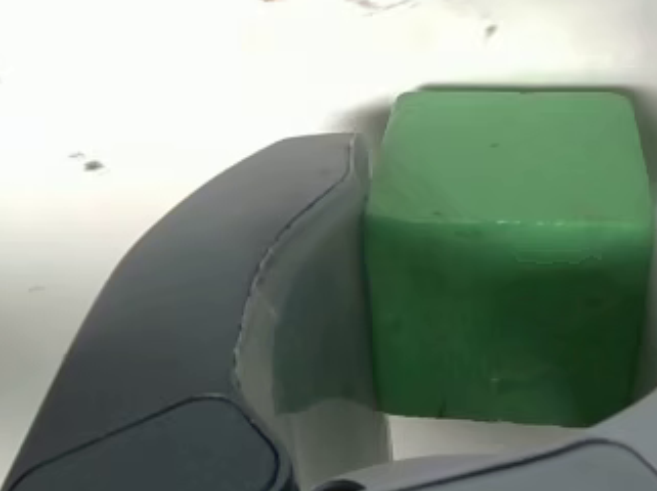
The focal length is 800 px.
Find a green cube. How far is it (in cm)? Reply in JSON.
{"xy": [510, 213], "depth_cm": 11.0}
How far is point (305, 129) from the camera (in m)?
0.160
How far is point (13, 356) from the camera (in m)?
0.217
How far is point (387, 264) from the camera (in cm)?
11.4
